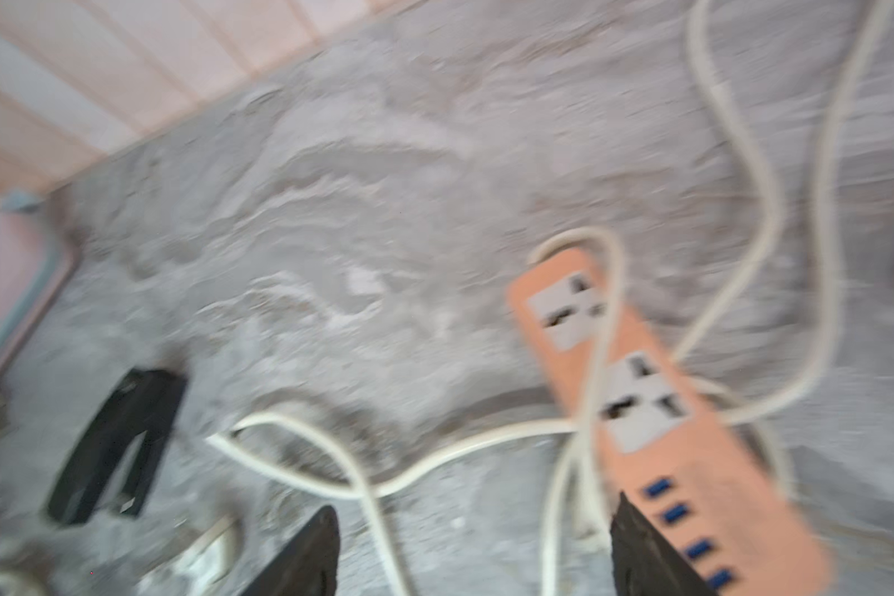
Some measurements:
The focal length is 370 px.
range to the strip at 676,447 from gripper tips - 4.0 inches
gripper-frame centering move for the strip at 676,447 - 3.2 inches to the right, then 1.1 inches down
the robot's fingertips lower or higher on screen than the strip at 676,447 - lower
